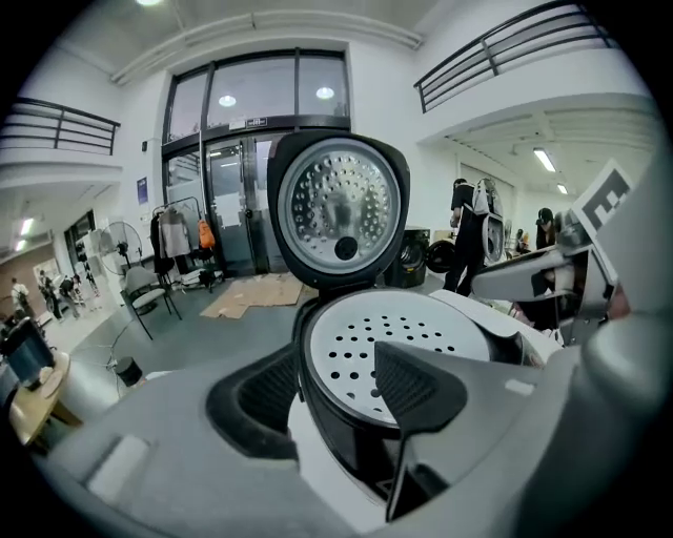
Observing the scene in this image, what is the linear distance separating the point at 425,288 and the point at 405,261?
545 mm

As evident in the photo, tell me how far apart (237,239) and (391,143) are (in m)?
3.119

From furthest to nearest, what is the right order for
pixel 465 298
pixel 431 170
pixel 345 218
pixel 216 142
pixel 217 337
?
pixel 431 170 > pixel 216 142 > pixel 217 337 > pixel 465 298 > pixel 345 218

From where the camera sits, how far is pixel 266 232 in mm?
2581

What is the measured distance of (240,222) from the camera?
2420 mm

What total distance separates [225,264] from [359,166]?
3.131m

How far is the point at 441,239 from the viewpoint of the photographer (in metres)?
2.870

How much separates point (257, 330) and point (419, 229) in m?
2.257

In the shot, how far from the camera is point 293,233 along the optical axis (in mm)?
242

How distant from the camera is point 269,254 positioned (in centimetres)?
272.7

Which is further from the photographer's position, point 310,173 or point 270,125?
point 270,125

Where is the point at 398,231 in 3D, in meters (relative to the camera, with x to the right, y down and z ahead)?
(0.129, -0.071, 0.308)

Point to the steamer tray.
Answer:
(400, 337)

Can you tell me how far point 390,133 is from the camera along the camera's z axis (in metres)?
2.126

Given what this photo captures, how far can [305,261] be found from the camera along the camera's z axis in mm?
264

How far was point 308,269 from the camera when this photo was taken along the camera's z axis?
26.6cm

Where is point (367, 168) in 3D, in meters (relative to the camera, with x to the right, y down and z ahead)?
(0.056, -0.168, 0.245)

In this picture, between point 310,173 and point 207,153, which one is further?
point 207,153
